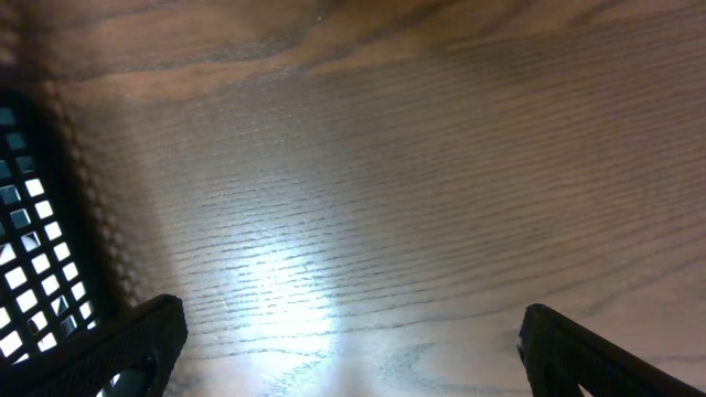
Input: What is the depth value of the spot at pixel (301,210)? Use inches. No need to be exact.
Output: 8 in
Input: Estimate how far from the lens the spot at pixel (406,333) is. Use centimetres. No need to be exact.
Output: 24 cm
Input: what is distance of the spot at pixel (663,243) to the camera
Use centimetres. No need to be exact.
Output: 22 cm
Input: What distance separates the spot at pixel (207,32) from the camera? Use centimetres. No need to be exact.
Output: 19 cm
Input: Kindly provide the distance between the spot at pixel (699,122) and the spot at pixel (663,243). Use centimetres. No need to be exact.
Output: 7 cm
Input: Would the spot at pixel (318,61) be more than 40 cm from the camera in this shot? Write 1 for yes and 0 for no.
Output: 0
